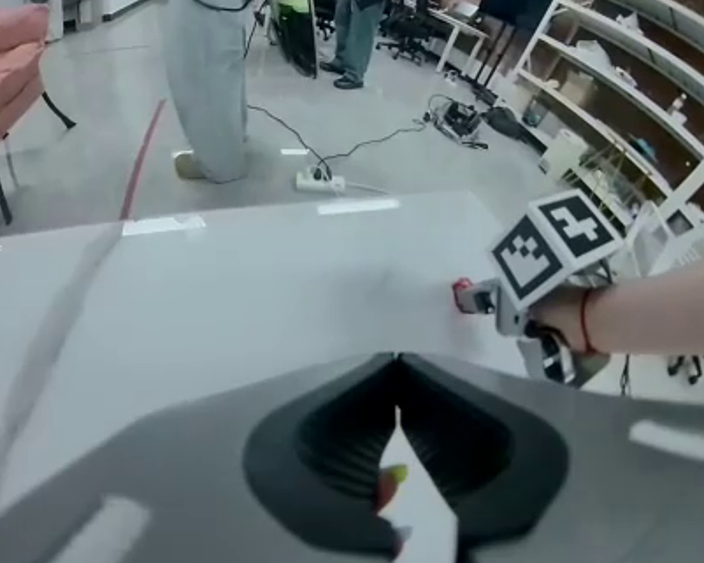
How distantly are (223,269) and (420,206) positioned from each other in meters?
0.33

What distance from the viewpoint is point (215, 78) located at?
582mm

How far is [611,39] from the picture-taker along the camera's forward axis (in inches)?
43.04

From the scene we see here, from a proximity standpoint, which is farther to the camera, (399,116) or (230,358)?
(399,116)

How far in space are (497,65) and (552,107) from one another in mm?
1082

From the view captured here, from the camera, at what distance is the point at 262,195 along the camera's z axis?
943 mm

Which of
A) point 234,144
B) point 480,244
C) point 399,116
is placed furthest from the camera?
point 399,116

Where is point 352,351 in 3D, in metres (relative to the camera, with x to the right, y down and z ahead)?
(-0.001, 0.078, 0.299)

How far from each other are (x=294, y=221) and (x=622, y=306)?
1.219 ft

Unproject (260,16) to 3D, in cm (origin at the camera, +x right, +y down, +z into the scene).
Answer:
(-121.1, -294.8, 207.5)

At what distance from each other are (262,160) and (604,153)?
115.22 inches

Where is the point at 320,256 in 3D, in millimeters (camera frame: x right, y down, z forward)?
(-42, -31, 349)

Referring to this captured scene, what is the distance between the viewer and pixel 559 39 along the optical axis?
1.55 metres

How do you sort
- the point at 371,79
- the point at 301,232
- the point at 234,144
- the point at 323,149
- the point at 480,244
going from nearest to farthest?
the point at 301,232 < the point at 480,244 < the point at 234,144 < the point at 323,149 < the point at 371,79

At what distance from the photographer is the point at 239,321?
28.7cm

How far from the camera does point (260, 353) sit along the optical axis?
277 millimetres

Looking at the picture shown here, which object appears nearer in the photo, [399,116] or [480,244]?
[480,244]

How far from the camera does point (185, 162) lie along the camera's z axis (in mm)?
898

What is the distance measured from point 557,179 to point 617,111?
1.02m

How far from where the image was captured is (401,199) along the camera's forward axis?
1.443ft

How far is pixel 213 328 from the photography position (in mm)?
276

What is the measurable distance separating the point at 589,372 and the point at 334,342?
256 mm

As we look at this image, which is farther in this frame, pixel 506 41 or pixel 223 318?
pixel 506 41
